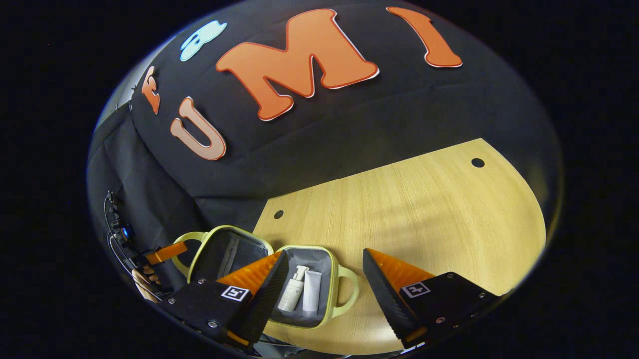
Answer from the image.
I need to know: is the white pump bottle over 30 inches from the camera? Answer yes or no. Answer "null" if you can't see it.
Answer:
No
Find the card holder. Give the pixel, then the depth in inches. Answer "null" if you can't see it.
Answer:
null
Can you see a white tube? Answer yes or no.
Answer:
Yes
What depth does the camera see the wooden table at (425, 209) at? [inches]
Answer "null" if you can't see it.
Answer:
15.6
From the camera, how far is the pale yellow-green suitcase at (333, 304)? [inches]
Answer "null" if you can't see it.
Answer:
10.7
